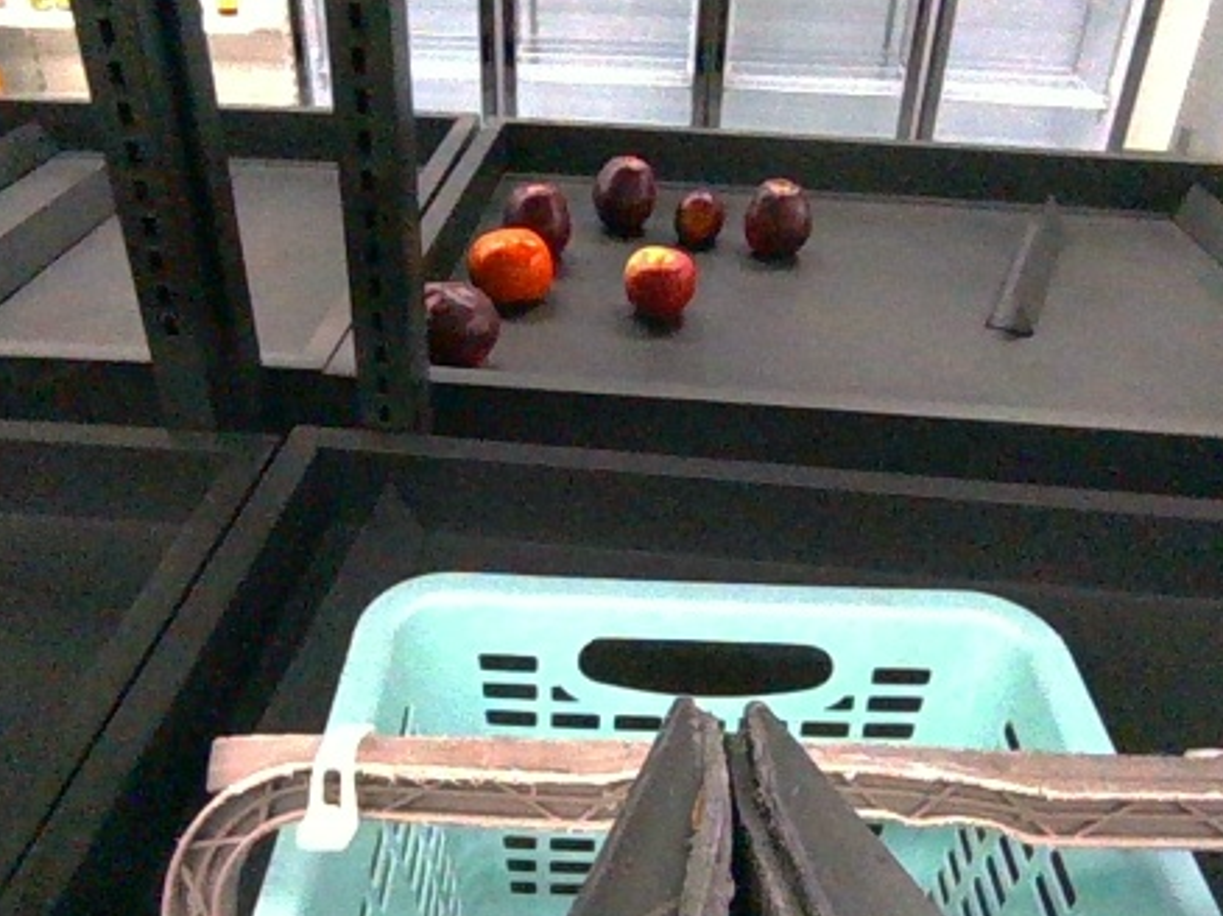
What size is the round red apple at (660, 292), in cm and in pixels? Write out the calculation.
Physical size ≈ 7.6 cm
Edges: (660, 247), (660, 319)
Size in the image = 319 − 247 = 72 px
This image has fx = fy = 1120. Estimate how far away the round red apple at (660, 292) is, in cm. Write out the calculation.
Depth = focal length × physical size ÷ size in the image = 1120 × 7.6 ÷ 72 = 118.2 cm
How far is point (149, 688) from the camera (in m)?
0.58
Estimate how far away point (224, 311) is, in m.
0.80
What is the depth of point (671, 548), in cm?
80.2
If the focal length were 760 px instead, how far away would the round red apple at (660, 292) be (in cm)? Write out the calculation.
Depth = focal length × physical size ÷ size in the image = 760 × 7.6 ÷ 72 = 80.2 cm
